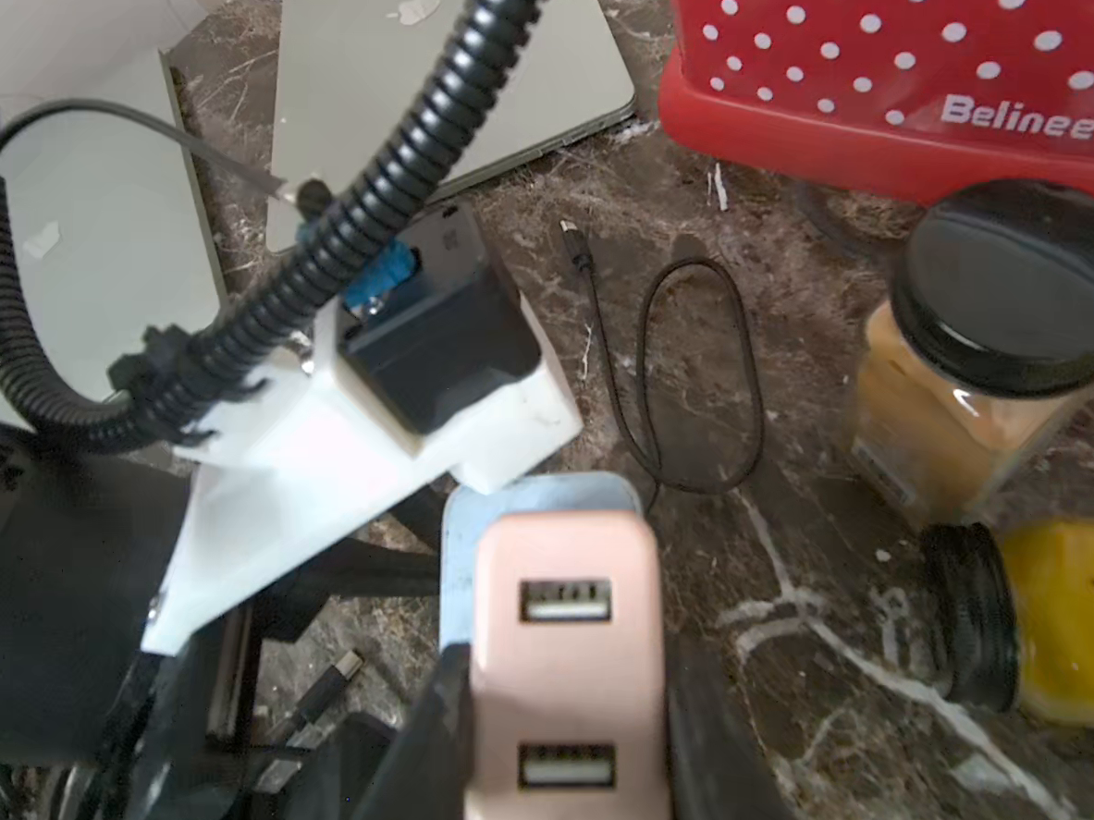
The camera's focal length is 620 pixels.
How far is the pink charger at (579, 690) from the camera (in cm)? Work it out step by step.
Real size ~ 2.4 cm
Edges: (471, 692), (664, 690)
Apparent size = sqrt((664 - 471)**2 + (692 - 690)**2) = 193 px
Depth = focal length * real size / apparent size = 620 * 2.4 / 193 = 7.7 cm
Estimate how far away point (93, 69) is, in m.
0.539
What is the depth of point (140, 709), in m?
0.123
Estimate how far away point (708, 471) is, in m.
0.228
